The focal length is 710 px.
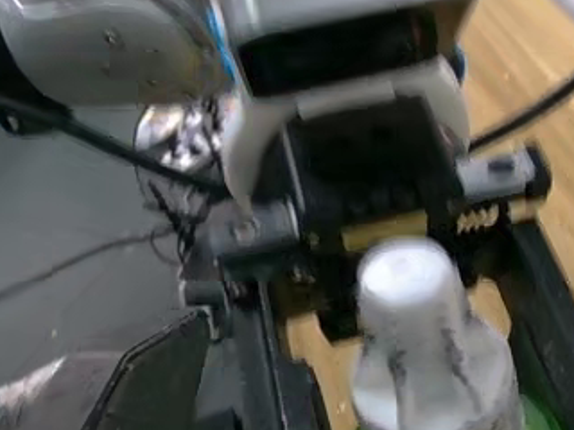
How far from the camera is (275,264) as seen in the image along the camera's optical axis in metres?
0.15

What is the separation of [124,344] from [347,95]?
8.2 cm

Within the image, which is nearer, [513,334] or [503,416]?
[503,416]

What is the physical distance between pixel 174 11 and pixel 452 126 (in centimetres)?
10.2

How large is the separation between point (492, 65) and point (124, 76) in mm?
381

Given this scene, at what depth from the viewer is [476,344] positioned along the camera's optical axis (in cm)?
10.4

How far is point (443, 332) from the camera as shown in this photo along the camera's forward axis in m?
0.10

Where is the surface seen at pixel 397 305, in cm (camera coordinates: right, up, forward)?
(1.5, -1.3, 9.5)

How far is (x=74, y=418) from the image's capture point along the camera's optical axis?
72 mm

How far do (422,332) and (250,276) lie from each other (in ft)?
0.20

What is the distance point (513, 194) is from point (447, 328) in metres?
0.06

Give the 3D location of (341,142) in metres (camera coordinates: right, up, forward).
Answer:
(0.012, 0.015, 0.148)

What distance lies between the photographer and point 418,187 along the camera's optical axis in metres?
0.14

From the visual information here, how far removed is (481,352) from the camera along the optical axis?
4.08 inches

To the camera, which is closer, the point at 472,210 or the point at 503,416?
the point at 503,416

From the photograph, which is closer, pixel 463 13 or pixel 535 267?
pixel 463 13

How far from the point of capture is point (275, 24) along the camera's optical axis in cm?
10.5

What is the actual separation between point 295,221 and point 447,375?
2.24 inches

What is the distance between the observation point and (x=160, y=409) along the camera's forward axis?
8.2 centimetres

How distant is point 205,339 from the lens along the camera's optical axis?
0.10 meters

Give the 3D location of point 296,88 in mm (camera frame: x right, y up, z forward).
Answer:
(2, 22, 128)
